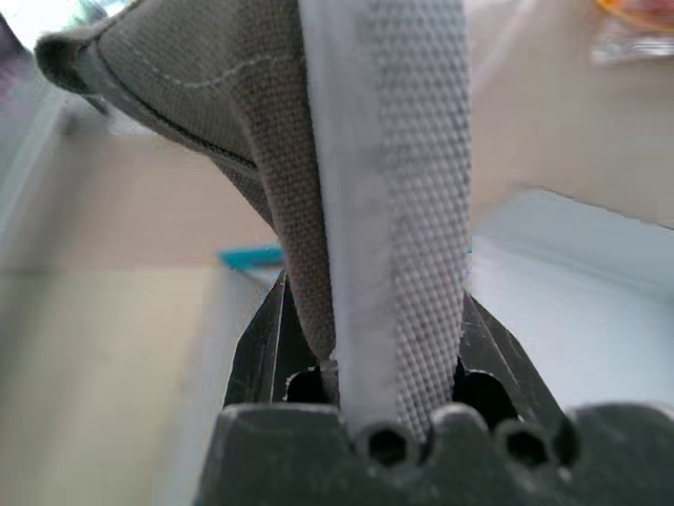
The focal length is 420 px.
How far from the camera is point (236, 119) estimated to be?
6.7cm

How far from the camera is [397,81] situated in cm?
6.0

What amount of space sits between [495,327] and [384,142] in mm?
39

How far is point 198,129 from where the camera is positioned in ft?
0.247

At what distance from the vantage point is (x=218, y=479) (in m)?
0.049

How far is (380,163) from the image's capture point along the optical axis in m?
0.063

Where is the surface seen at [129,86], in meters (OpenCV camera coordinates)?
(-0.039, -0.032, 0.080)

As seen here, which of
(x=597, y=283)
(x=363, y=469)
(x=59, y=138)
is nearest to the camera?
(x=363, y=469)

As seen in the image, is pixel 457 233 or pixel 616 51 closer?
pixel 457 233

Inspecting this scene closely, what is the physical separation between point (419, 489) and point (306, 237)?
0.130 feet

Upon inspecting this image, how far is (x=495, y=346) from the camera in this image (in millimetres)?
71

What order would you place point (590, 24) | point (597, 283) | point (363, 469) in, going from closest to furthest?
1. point (363, 469)
2. point (597, 283)
3. point (590, 24)

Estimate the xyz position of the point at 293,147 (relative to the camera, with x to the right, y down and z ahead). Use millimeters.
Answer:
(-6, -17, 66)

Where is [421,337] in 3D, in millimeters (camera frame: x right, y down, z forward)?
(14, 13, 64)

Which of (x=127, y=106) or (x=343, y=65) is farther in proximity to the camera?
(x=127, y=106)

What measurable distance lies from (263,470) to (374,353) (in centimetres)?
2.3

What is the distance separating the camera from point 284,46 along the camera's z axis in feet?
0.202

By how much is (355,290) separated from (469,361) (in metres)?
0.022

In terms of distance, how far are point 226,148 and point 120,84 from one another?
2.7cm

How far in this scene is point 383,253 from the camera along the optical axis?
2.55 inches

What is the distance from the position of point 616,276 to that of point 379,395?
0.229 metres

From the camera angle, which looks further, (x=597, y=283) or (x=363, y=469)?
(x=597, y=283)

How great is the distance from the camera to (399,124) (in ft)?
0.204
